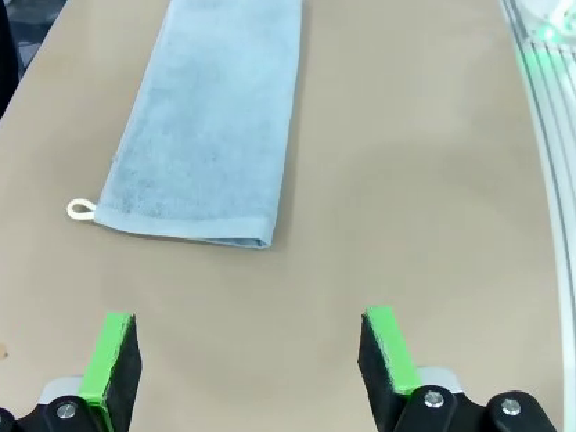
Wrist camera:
- Can you tell how far the point at (528,288) is from the camera in m? Reply in plain English.
- Roughly 0.427 m.
- Could you tell me how far apart the point at (252,295) and the point at (87,172) really are in m? Reply in plain English.
- About 0.206 m.
- Estimate the camera's range to the point at (252,295). Answer in m. Reply in plain English.
- The point at (252,295) sits about 0.417 m away.
